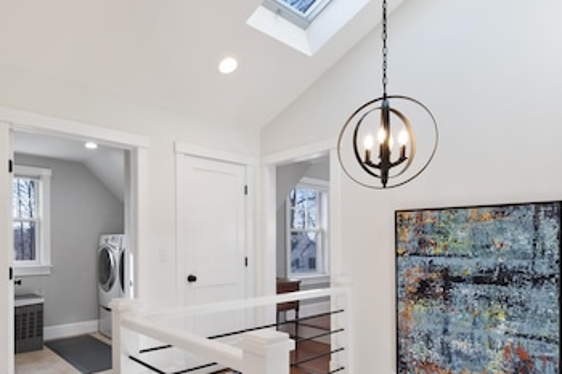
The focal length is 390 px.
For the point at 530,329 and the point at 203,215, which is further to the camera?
the point at 203,215

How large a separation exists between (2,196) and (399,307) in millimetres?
2828

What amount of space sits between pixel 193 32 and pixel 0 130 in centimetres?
144

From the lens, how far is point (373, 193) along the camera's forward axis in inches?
127

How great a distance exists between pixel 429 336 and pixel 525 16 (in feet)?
6.86

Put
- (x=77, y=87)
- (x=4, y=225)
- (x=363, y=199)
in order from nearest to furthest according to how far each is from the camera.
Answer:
1. (x=4, y=225)
2. (x=77, y=87)
3. (x=363, y=199)

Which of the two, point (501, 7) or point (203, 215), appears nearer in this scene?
point (501, 7)

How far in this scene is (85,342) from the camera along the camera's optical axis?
434 cm

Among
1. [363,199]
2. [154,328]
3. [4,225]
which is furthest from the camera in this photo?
[363,199]

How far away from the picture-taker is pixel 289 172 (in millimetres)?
5443

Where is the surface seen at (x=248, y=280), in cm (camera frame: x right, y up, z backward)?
(-35, -95, -382)

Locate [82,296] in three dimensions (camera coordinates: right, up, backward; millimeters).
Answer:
(-2742, -1502, -4884)

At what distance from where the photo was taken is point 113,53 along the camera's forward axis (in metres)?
2.73

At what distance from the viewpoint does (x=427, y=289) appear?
9.31 ft

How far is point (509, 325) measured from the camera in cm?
253

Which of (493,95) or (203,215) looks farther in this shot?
(203,215)

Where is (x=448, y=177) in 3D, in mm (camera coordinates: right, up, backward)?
(1114, 30, -2933)

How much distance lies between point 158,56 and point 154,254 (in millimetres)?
1496

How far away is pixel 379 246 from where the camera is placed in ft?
10.3

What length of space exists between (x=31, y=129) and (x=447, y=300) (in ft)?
9.90

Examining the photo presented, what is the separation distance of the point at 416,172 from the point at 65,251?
4.38 m

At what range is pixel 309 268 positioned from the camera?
6.41m

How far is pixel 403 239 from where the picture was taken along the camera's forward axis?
2.99m
